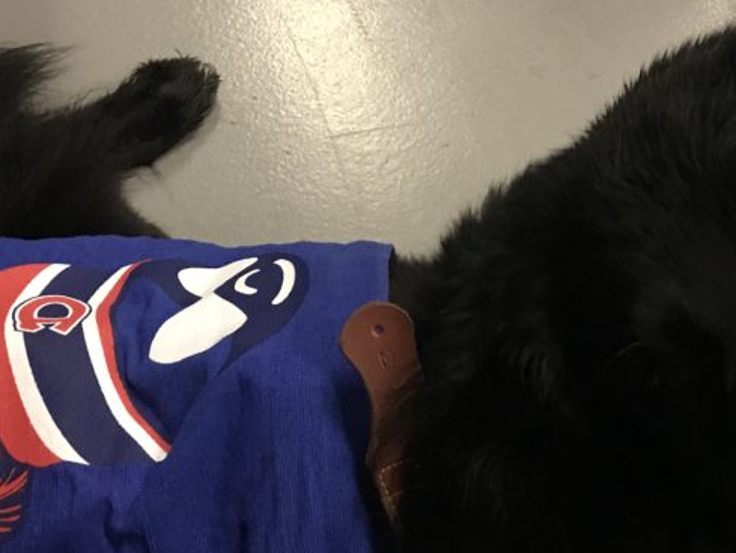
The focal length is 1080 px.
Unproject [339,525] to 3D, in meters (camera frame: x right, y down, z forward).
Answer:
(-0.02, 0.19, 0.84)

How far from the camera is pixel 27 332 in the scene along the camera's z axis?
0.96 metres

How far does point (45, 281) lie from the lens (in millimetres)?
1038

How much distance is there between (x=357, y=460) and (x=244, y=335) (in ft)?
0.52

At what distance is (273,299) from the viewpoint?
3.24 ft

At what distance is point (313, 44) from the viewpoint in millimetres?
1779

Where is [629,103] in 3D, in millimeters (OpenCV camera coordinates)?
(220, -145, 904)

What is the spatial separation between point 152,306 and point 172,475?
19 centimetres

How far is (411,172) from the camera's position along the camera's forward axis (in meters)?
1.68

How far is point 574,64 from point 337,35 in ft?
1.28

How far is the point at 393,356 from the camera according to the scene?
876 mm

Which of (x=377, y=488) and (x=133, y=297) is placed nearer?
(x=377, y=488)

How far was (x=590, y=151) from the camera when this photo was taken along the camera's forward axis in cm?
87

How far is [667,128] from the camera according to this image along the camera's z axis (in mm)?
844

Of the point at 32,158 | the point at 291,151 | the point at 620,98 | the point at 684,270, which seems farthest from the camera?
the point at 291,151

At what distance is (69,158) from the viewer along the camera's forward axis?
4.62 feet

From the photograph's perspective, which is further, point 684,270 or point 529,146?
point 529,146

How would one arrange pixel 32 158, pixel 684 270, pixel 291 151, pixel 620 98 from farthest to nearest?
pixel 291 151, pixel 32 158, pixel 620 98, pixel 684 270

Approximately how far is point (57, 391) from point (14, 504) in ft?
0.34

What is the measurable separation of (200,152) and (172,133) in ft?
0.18

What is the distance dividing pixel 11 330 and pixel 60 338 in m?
0.05

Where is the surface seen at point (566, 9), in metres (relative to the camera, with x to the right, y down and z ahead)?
(0.33, -0.45, 1.81)
